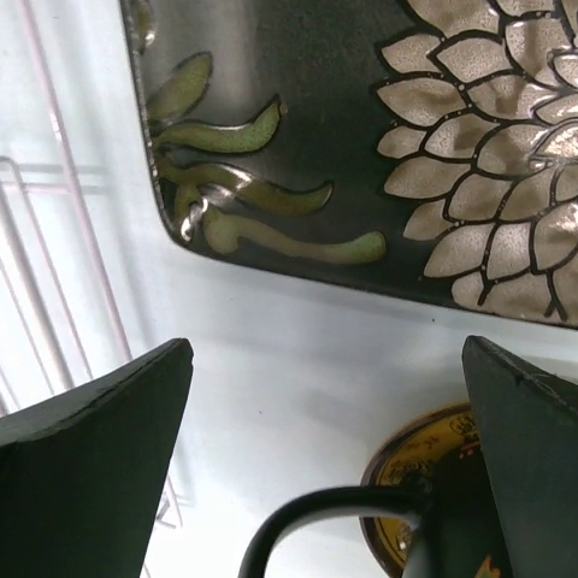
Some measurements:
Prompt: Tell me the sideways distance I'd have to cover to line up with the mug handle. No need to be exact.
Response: 1 cm right

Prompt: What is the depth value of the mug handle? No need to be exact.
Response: 17 cm

